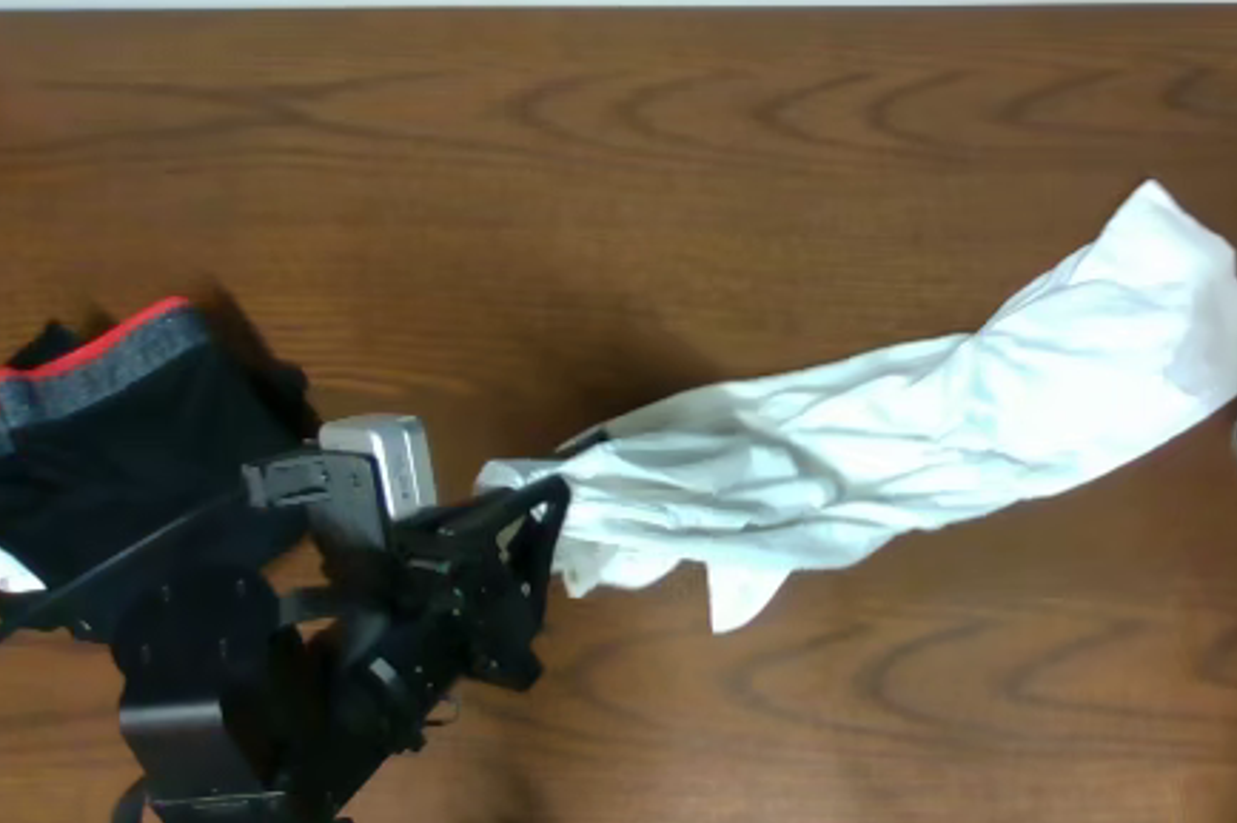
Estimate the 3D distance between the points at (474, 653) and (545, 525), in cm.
8.0
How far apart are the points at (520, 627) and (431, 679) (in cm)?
5.2
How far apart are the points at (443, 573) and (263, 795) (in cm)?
11.5
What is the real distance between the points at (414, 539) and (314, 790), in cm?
11.6
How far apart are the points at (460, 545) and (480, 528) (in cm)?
1.7
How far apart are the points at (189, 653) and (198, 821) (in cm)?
7.2
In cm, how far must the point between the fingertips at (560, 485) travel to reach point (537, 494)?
2.3
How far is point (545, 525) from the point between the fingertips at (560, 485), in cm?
2.4
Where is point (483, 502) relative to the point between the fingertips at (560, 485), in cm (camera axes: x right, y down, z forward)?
-2.9, 0.8, -3.3
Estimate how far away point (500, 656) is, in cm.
55.3
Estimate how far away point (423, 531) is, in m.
0.580
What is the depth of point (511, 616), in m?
0.586
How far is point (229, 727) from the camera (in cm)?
44.1
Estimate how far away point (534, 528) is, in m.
0.627
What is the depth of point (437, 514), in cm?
59.3
